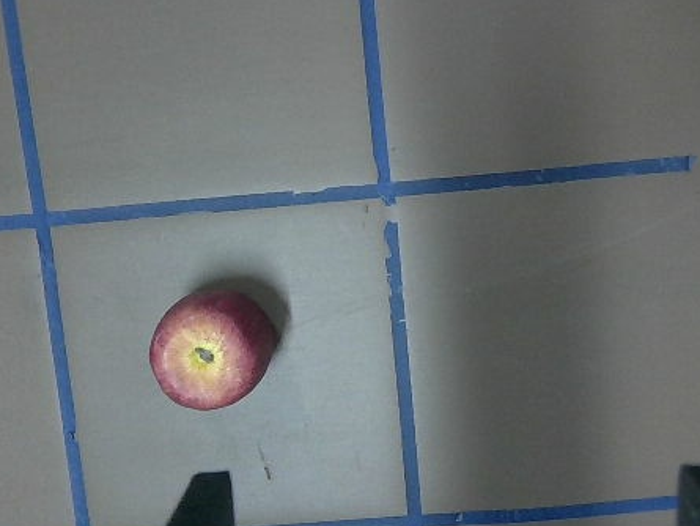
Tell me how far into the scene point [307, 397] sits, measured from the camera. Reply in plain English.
Maybe 0.524m.
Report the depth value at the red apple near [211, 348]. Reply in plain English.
0.459m or so.
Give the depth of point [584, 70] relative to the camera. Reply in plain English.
Its depth is about 0.467m.
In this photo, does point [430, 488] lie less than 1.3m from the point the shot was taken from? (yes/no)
yes
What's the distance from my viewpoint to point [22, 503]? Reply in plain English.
It's roughly 0.555m from the lens.
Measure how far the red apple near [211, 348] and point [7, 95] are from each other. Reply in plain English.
Estimated: 0.227m.
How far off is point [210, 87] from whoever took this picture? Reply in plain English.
Approximately 0.491m.
